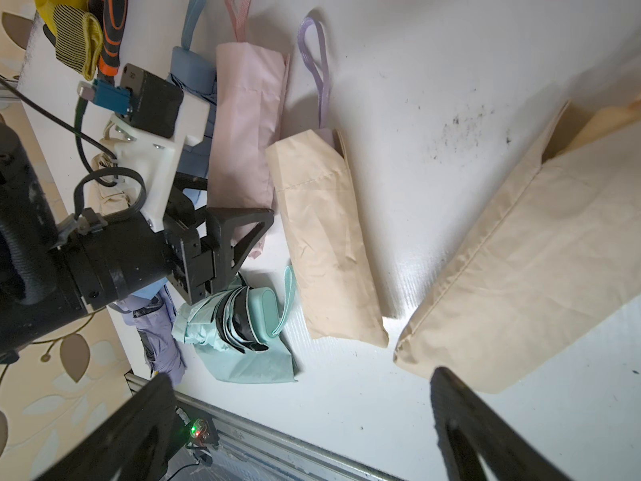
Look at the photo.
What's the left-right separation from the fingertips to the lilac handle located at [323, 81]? 21 mm right
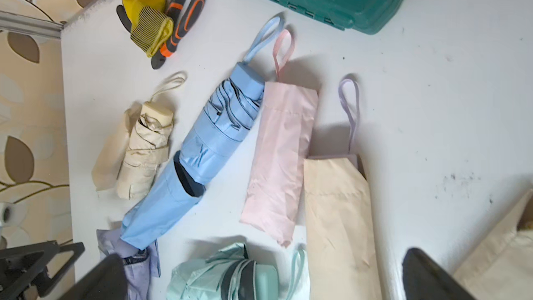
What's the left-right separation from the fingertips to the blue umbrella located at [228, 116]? 37 mm left
